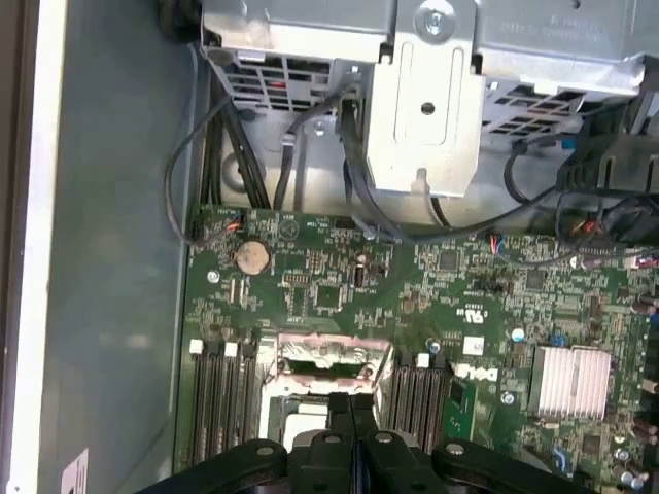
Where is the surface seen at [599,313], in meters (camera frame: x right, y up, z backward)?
(0.178, -0.040, -0.263)

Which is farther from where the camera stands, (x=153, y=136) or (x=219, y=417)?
(x=219, y=417)

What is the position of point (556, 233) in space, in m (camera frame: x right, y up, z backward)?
(0.144, 0.012, -0.254)

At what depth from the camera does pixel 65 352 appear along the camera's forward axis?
0.131 m

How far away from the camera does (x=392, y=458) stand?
100mm

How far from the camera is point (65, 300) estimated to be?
12.8 cm

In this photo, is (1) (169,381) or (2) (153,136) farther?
(1) (169,381)

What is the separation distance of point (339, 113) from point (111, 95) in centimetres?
9.5

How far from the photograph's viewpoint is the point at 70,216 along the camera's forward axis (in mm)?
125

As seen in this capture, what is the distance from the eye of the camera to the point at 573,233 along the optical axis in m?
0.257

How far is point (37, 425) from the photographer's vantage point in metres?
0.106

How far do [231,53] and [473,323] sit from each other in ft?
0.682

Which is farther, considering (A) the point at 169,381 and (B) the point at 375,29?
(A) the point at 169,381

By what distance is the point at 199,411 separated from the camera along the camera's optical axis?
25.3 centimetres

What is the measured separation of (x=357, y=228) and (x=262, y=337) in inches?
3.55

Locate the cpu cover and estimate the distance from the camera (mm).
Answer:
(326, 354), 254 mm

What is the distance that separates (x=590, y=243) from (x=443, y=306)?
0.101m

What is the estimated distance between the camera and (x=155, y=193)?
0.198 m
